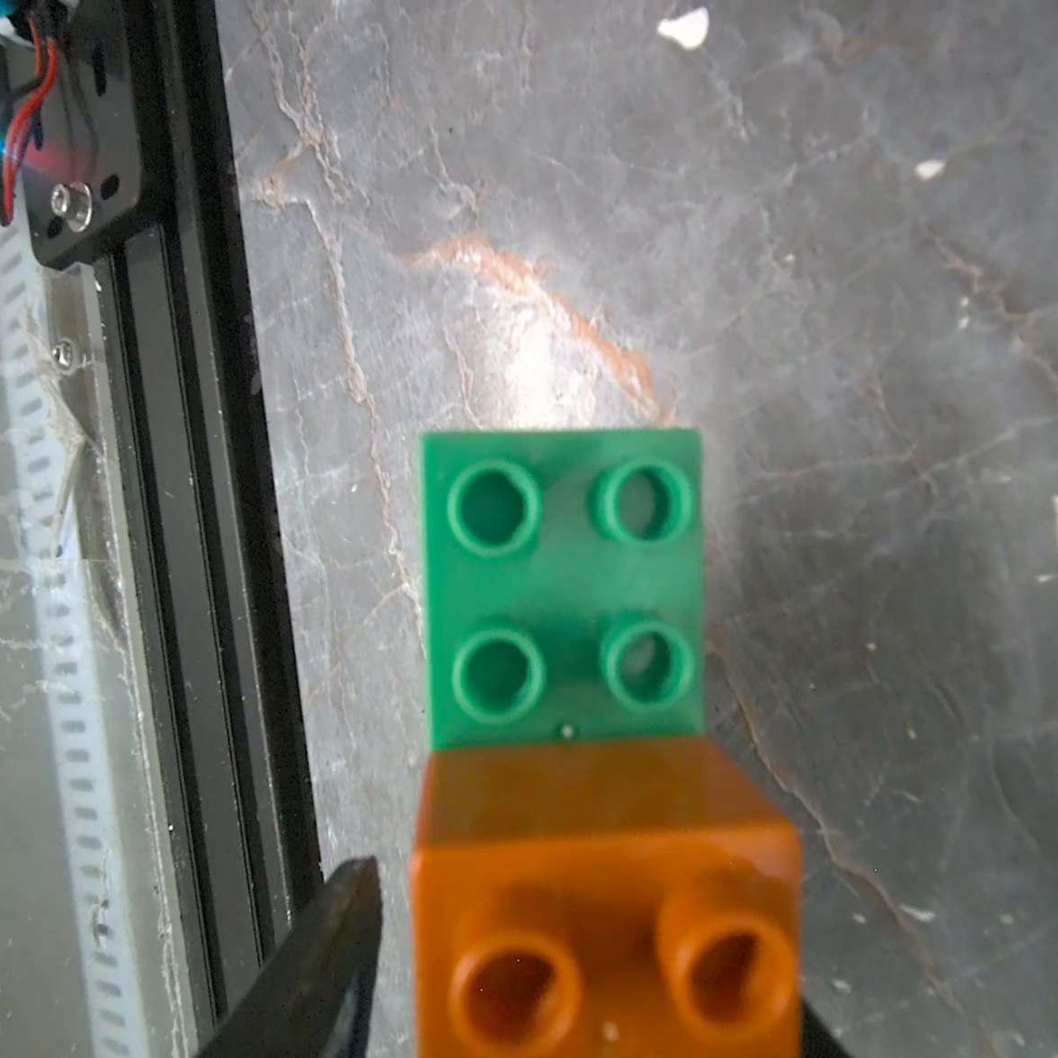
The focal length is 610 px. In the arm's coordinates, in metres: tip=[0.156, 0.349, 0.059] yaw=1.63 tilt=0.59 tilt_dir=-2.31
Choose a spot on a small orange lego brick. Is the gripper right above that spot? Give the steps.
Small orange lego brick: at (670, 910)
Spot straight below the gripper: (615, 764)
Offset right in the picture ≈ 0.028 m
Offset up in the picture ≈ 0.021 m (measured in the arm's xy plane; from this camera angle, the point appears below the landing spot)
Picture right, in the arm's axes = (cos(yaw), sin(yaw)) = (cos(1.63), sin(1.63)) = (-0.059, 0.998)
Picture up, in the arm's axes = (-sin(yaw), cos(yaw)) = (-0.998, -0.059)
Move = offset right × picture right + offset up × picture up = 0.028 × (-0.059, 0.998) + 0.021 × (-0.998, -0.059) = (-0.023, 0.027) m
Target = tip + move = (0.156, 0.349) + (-0.023, 0.027) = (0.133, 0.376) m
Distance to move = √((-0.023)² + 0.027²) = 0.035 m
Lined up (within 0.02 m)? 0.035 ≥ 0.02, so no
